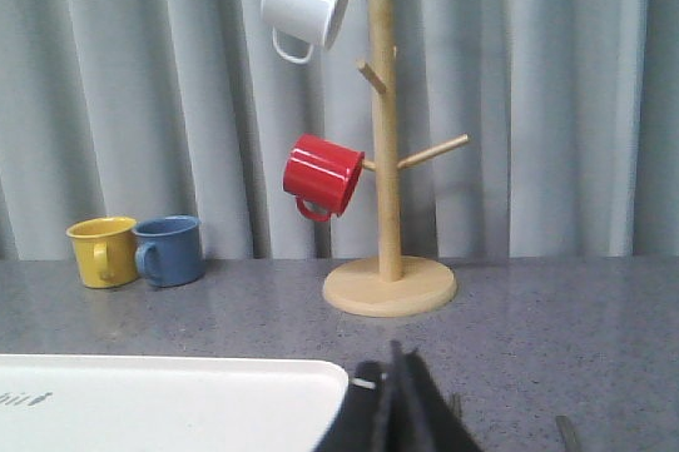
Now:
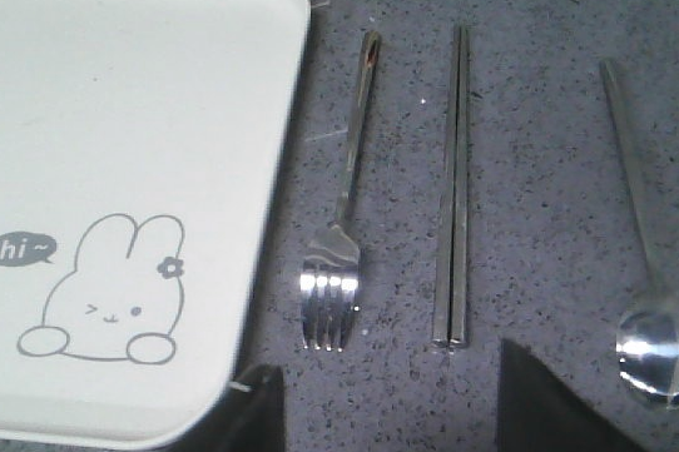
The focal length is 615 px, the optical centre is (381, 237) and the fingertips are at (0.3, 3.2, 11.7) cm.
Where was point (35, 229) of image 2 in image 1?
out of view
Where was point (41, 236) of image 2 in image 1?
out of view
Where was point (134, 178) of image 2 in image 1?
out of view
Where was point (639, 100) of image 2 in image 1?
[587, 442]
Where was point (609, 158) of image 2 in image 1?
out of view
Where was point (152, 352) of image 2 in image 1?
out of view
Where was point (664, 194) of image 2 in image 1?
out of view
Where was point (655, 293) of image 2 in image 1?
out of view
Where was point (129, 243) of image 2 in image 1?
out of view
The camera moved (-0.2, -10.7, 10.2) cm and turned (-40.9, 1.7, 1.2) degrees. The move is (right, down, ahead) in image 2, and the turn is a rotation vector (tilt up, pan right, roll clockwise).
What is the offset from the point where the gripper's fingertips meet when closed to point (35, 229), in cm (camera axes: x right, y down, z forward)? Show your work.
Match in image 1: out of view, so can't triangulate
Depth by eye ≈ 28.7 cm
Right of the camera ≈ -16.0 cm
Down from the camera ≈ -0.3 cm
From the fingertips = (right, down, depth) - fingertips = (-16.0, -0.3, 28.7) - (0.3, 3.2, 11.7) = (-16.3, -3.5, 17.0) cm
Would closing now pinch that exact spot? no
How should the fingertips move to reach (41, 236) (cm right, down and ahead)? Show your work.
Match in image 1: out of view, so can't triangulate
Depth by eye ≈ 28.5 cm
Right of the camera ≈ -15.6 cm
Down from the camera ≈ -0.1 cm
From the fingertips = (right, down, depth) - fingertips = (-15.6, -0.1, 28.5) - (0.3, 3.2, 11.7) = (-15.9, -3.3, 16.8) cm
Would closing now pinch that exact spot? no
